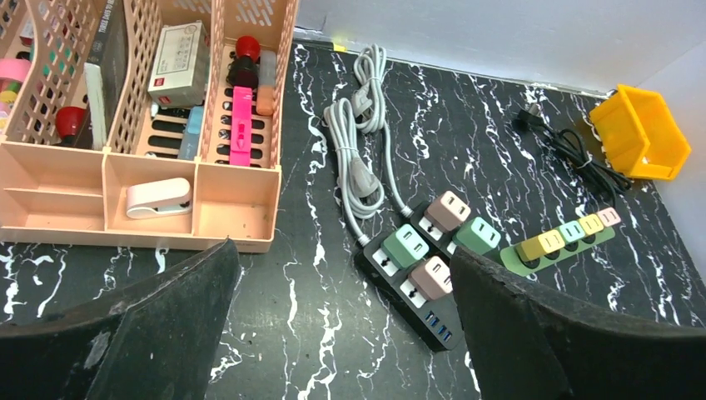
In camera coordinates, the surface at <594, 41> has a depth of 67.4 centimeters.
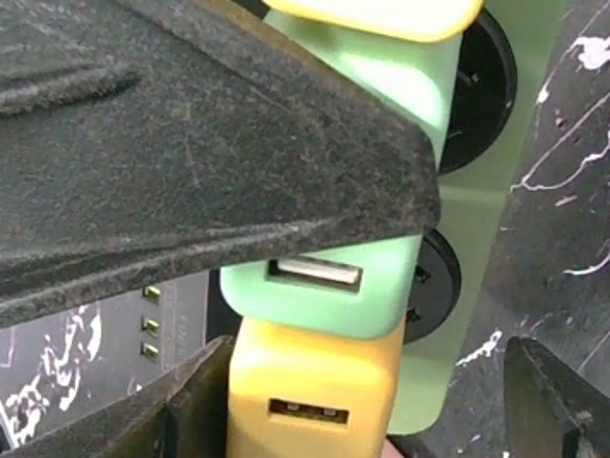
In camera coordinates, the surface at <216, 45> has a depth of 7.6 centimeters.
